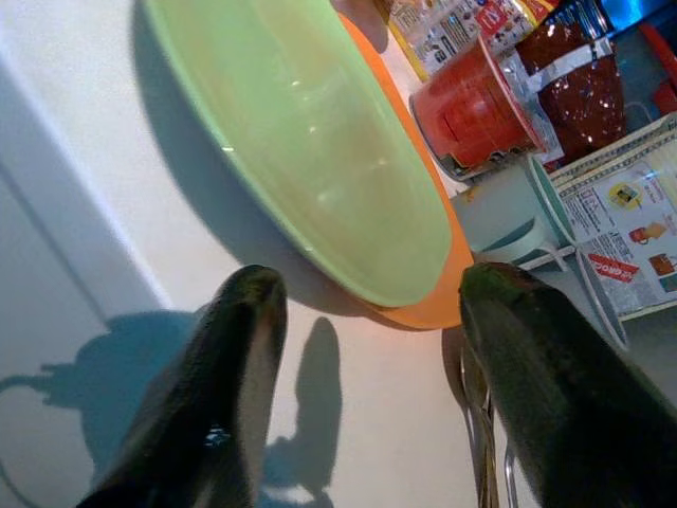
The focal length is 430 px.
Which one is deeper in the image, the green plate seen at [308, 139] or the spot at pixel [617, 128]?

the spot at pixel [617, 128]

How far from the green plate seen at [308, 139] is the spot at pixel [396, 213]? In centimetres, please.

around 7.3 cm

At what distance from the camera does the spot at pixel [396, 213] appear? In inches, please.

around 10.3 in

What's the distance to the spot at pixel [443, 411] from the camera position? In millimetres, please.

around 227 mm

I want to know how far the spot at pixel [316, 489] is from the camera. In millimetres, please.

around 144 mm

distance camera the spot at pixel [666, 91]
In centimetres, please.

around 44.9 cm

